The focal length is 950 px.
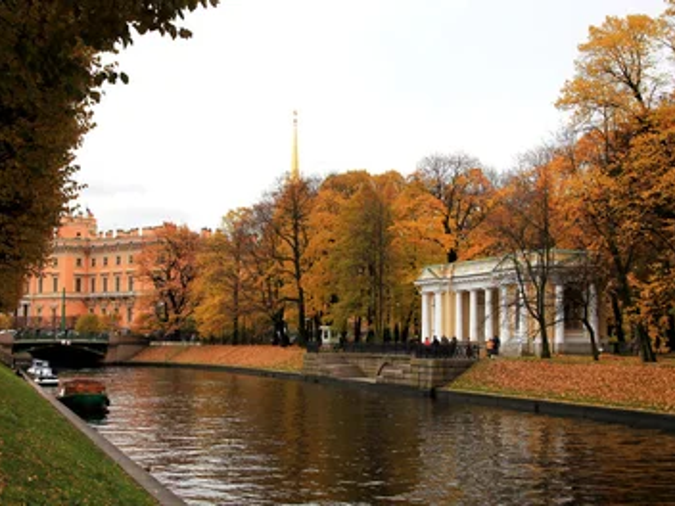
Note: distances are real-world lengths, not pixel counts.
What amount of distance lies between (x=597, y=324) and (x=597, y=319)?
732 mm

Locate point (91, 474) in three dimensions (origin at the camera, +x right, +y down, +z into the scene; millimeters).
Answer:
(-4060, 3651, 15554)

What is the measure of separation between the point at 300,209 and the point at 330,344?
37.8 ft

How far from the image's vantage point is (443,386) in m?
48.9

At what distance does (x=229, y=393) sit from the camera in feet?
170

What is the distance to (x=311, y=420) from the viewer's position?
35.7 metres

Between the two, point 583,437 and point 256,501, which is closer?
point 256,501

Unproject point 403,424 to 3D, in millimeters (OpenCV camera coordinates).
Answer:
(2376, 6182, 34483)

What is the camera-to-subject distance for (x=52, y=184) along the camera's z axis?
2290 centimetres

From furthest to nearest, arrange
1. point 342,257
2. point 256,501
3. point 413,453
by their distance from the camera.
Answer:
point 342,257
point 413,453
point 256,501

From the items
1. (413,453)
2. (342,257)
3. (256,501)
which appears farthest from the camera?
(342,257)

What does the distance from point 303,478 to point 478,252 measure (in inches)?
1905

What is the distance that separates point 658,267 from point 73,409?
24.1 meters

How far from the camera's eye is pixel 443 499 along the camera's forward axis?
19002 millimetres

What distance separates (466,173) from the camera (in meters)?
72.1

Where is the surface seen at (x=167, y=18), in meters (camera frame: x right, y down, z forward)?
(-1.53, -2.12, 8.57)

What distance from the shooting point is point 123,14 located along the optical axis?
8.39m

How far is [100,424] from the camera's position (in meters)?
35.3

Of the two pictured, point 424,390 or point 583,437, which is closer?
point 583,437

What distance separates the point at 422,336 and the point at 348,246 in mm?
10200

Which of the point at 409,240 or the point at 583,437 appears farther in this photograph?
the point at 409,240

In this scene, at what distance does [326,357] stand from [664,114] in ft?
104

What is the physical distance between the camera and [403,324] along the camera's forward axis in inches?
3002
